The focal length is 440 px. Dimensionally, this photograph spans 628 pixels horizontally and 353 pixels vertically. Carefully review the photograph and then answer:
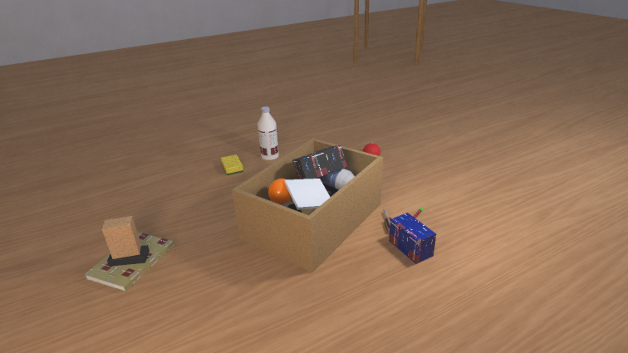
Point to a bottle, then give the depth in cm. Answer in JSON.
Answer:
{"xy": [267, 135], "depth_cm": 163.7}

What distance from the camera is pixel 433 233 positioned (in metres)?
1.13

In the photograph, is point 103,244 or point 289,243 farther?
point 103,244

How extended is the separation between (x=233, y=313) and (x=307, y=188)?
388 mm

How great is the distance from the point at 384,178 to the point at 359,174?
1.086 feet

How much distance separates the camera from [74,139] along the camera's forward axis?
75.84 inches

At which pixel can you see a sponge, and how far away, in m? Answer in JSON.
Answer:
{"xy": [232, 164], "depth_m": 1.602}

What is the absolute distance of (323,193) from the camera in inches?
47.90

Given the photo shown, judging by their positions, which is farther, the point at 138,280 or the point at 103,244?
the point at 103,244

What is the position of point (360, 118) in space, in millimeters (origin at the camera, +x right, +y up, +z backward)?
(214, 268, -2014)

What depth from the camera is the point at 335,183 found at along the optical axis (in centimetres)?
131.6

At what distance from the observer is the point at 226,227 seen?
131.8 centimetres

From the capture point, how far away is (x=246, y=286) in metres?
1.09

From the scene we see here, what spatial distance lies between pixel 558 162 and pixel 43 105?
96.41 inches

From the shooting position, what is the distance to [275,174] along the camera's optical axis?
1303 mm

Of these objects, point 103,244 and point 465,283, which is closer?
point 465,283

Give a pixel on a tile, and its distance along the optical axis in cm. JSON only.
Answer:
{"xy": [307, 193], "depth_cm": 120.0}

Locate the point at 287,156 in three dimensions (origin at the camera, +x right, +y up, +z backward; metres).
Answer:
(-0.082, 0.061, -1.336)

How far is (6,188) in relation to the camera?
156.8 cm

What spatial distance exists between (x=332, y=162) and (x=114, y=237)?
0.62 m

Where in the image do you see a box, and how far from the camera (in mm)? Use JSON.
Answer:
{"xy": [121, 237], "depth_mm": 1122}
